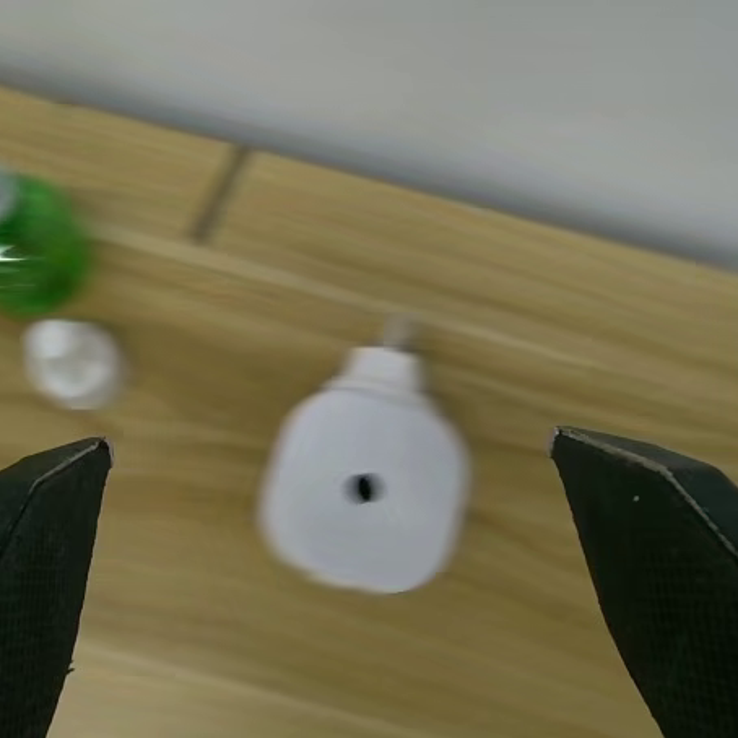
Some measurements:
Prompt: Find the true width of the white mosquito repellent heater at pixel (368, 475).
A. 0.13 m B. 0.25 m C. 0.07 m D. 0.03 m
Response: C.

